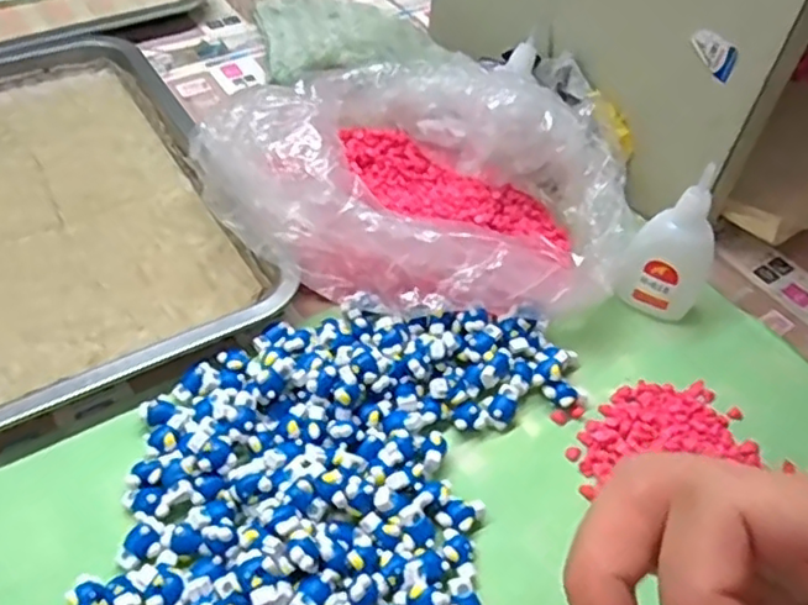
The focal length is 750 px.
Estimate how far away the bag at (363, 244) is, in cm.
43.0
